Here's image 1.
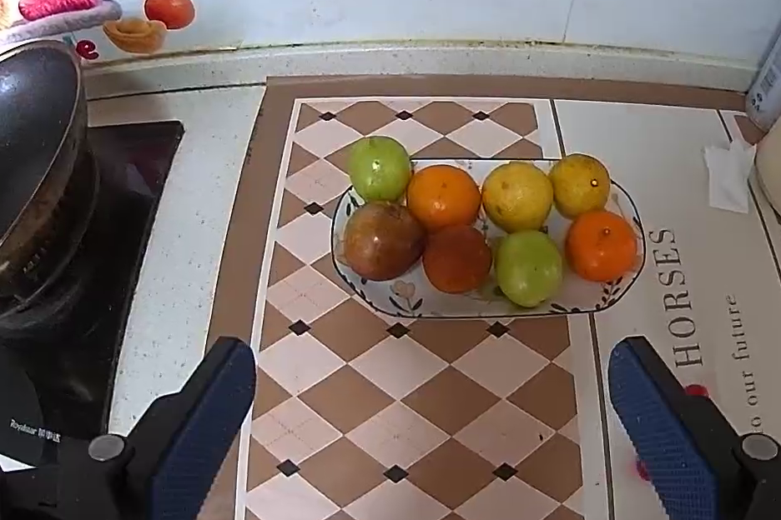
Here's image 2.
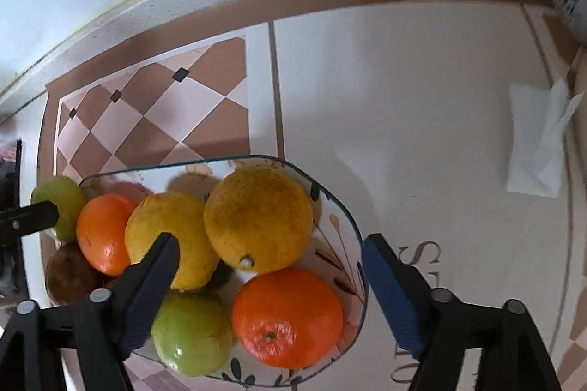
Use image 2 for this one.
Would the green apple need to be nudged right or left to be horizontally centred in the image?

right

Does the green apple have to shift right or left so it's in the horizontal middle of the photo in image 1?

left

